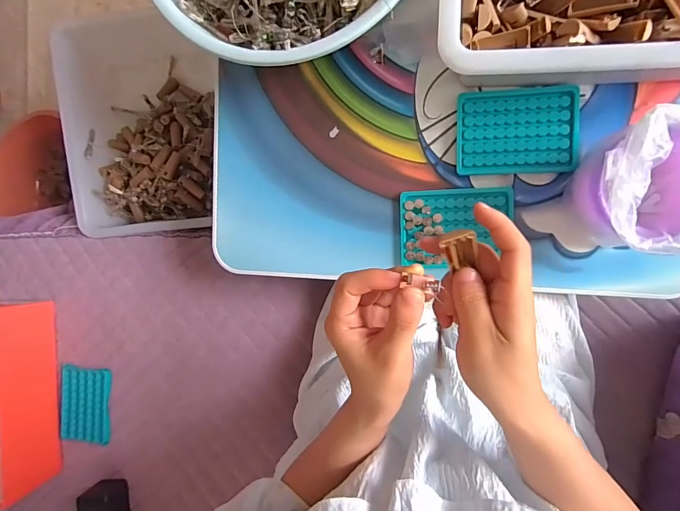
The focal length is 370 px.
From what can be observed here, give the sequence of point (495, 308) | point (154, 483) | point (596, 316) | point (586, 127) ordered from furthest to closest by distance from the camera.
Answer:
point (154, 483), point (596, 316), point (586, 127), point (495, 308)

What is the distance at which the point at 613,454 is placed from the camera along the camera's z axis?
1.607 ft

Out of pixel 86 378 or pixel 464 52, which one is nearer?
pixel 464 52

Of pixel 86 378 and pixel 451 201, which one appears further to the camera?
pixel 86 378

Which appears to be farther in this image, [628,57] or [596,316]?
[596,316]

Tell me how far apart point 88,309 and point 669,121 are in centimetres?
77.2

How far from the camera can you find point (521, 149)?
0.43 metres

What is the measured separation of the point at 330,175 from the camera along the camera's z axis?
1.586 ft

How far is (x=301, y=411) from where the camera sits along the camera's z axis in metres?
0.49

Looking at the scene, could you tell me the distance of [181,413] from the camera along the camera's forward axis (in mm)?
585

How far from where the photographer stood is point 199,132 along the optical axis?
2.179 feet

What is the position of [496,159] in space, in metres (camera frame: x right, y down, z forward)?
(0.183, -0.113, 0.432)

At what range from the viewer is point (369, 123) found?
0.47m

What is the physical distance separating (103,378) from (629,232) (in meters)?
0.73

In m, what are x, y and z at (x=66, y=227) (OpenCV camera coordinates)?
(-0.496, -0.051, 0.668)

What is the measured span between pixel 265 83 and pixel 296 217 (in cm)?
17.8

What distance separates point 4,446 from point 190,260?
1.181 feet

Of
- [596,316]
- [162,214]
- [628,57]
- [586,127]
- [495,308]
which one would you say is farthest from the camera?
[162,214]

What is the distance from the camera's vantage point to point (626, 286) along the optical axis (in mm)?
425

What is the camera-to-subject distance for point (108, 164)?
0.69 meters

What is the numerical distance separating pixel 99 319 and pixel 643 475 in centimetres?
80.0

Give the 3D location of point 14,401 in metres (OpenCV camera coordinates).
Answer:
(-0.474, 0.212, 0.537)

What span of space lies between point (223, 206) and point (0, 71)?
1.28m
